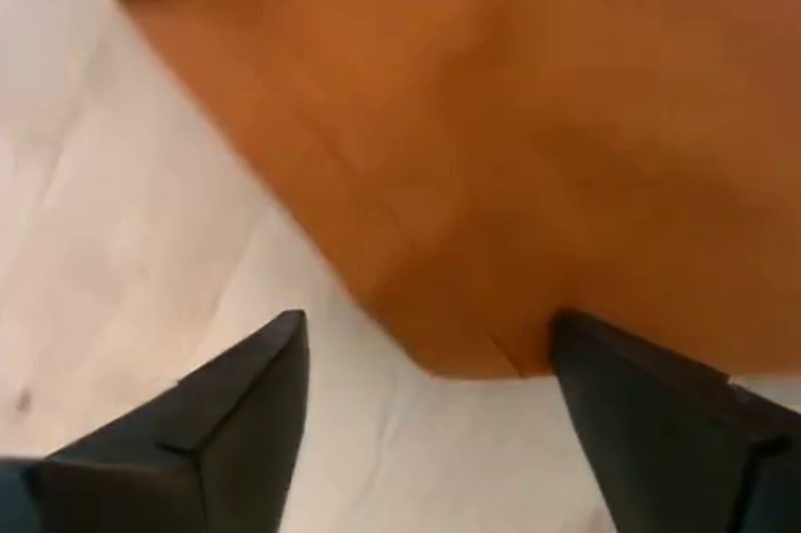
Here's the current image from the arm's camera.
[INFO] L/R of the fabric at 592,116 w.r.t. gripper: right
